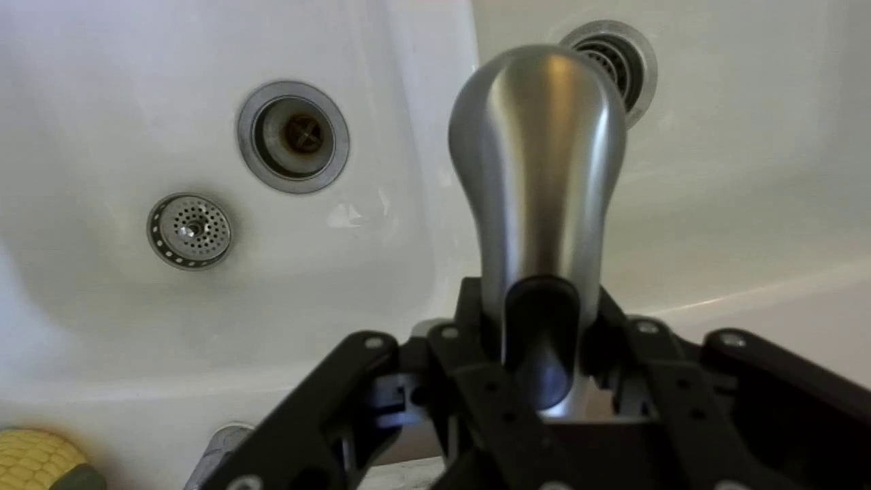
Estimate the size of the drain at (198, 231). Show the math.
Physical span ≈ 8.6 cm
Endpoints: (148, 231), (231, 231)
Span in the image = 231 − 148 = 83 px
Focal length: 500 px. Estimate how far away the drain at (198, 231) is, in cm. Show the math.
Distance = focal length × physical span / span in the image = 500 × 8.6 / 83 = 51.8 cm
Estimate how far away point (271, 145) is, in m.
0.51
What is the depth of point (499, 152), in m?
0.13
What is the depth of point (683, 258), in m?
0.42
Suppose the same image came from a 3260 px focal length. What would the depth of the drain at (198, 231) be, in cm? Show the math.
Distance = focal length × physical span / span in the image = 3260 × 8.6 / 83 = 337.8 cm
